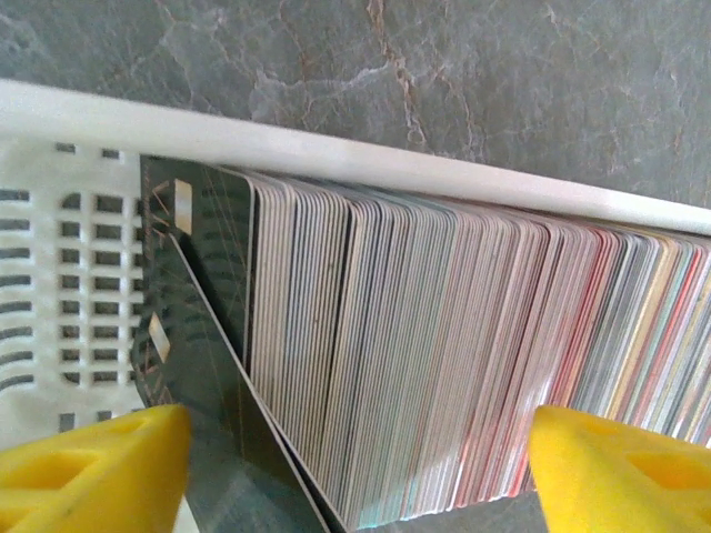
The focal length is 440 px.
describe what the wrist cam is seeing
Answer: Two yellow gripper fingers are over a white slotted plastic basket holding a long row of thin cards stood on edge, with a couple of dark ones leaning at the left end, on a grey marbled surface.
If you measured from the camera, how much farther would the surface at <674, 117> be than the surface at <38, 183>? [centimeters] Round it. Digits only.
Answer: 8
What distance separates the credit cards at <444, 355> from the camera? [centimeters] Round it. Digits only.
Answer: 10
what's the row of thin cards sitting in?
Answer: A white plastic basket
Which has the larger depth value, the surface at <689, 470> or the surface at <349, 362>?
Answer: surface at <349, 362>
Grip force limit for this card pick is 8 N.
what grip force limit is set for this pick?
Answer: 8 N
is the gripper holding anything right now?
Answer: No, nothing between the fingers
